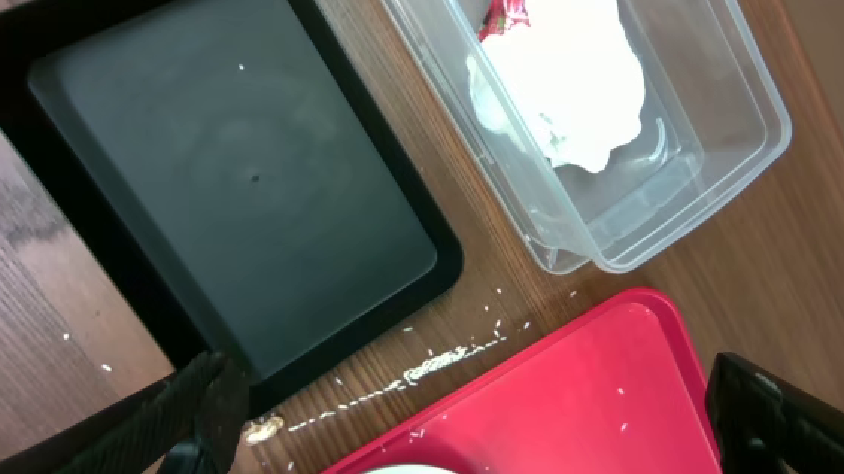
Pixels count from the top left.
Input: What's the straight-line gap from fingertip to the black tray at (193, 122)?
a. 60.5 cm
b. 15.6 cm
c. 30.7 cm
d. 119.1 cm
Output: c
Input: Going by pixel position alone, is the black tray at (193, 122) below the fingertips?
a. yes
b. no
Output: b
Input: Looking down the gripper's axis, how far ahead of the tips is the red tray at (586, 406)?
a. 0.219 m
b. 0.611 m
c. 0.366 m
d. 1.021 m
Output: a
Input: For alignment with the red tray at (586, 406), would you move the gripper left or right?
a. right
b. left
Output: a
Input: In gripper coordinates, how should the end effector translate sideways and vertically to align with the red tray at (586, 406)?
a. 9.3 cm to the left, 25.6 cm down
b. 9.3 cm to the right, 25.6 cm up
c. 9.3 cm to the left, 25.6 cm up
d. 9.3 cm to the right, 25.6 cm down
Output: d
